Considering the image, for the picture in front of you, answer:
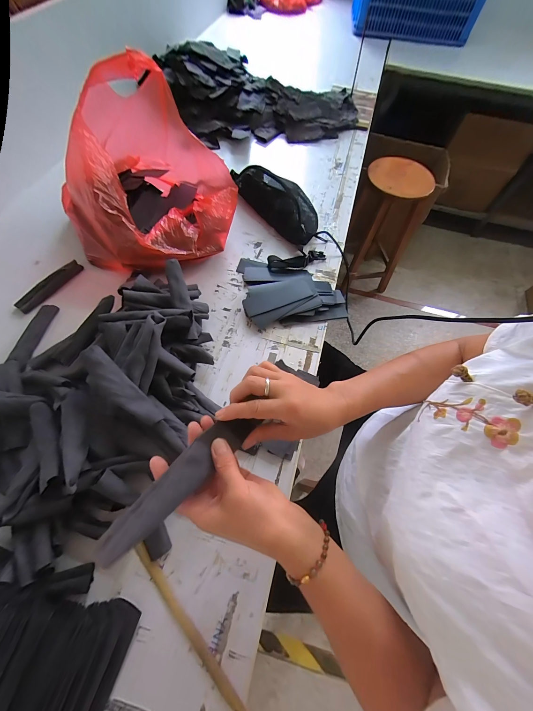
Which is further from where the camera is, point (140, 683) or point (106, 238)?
point (106, 238)

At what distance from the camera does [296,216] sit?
0.649 meters

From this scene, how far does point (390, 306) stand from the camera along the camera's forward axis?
1543 mm

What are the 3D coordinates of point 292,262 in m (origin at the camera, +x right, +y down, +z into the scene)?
(0.064, -0.228, 0.621)

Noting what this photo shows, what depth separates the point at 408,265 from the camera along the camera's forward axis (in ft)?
5.243

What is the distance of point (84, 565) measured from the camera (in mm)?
395

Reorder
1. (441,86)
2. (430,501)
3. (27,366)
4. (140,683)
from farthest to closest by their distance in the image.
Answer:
(441,86), (27,366), (140,683), (430,501)

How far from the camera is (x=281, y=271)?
2.009ft

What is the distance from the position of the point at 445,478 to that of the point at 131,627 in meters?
0.430

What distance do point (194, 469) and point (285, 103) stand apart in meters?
1.116

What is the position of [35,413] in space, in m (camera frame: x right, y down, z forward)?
(-0.360, 0.089, 0.430)

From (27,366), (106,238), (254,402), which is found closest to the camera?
(254,402)

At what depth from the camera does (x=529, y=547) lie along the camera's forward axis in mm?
167

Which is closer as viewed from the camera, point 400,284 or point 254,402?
point 254,402

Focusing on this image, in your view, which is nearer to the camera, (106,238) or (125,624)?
(125,624)

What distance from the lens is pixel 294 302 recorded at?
563 millimetres

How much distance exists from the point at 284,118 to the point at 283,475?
106.8cm

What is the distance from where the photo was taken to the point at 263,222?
68.0 centimetres

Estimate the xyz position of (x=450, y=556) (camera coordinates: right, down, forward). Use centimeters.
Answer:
(13.2, 14.3, 18.9)

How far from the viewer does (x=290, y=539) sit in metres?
0.264

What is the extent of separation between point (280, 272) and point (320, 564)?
1.744ft

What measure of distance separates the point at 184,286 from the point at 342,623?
0.517 metres

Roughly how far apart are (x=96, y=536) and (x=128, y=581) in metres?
0.076
